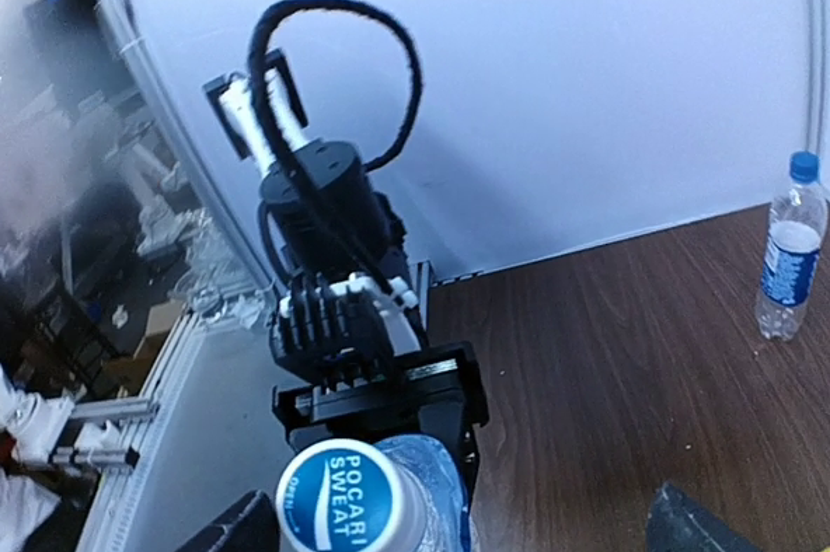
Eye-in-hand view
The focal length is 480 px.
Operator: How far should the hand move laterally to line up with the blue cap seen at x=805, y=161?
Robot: right 12.8 inches
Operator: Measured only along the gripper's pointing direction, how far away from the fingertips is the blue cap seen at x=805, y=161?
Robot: 11.9 inches
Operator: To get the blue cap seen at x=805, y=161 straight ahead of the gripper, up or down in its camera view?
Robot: up
